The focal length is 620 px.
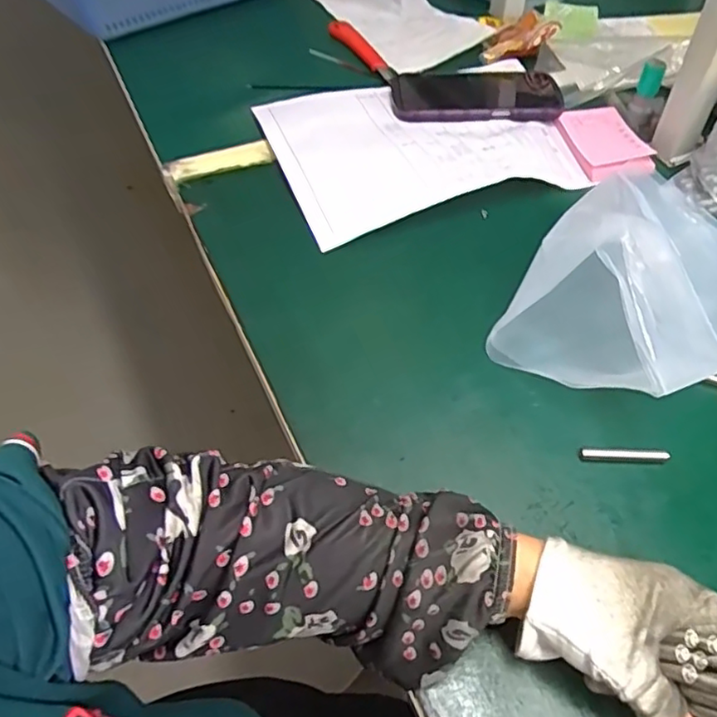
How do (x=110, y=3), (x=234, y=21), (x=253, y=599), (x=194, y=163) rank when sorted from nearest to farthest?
(x=253, y=599) → (x=194, y=163) → (x=110, y=3) → (x=234, y=21)

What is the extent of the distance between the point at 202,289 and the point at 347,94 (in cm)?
160.2

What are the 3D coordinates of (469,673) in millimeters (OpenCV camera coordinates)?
(60, 167, 319)

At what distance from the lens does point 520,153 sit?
56.6 cm

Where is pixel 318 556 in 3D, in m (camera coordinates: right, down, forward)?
(-0.018, 0.096, 0.302)

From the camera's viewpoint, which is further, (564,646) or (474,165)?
(474,165)

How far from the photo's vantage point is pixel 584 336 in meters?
0.44

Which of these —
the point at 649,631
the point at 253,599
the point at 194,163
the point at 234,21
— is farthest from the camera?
the point at 234,21

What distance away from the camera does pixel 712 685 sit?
25.2cm

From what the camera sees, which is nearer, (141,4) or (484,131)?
(484,131)

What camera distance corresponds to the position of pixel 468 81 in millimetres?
672

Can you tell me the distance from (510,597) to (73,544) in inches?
7.65

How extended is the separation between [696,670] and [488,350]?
0.24m

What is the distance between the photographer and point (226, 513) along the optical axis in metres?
0.30

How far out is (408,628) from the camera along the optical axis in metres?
0.30

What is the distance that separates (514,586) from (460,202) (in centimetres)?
33.9

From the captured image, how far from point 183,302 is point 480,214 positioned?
69.87 inches

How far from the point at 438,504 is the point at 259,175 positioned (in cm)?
37.3

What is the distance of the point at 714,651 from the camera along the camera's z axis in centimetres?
25.7

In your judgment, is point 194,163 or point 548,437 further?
point 194,163

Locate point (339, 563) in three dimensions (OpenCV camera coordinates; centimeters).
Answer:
(-0.7, 10.0, 30.2)

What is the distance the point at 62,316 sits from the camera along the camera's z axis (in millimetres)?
2242

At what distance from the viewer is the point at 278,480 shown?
32.0cm
